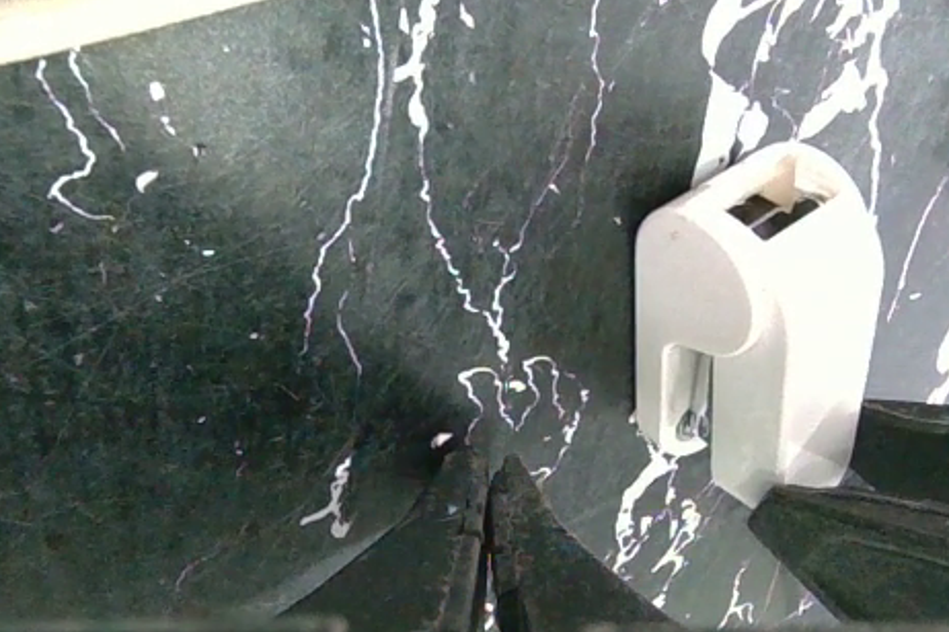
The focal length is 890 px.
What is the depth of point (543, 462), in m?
0.165
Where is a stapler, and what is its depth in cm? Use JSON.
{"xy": [761, 259], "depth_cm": 12.5}
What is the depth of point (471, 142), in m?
0.115
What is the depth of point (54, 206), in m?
0.086
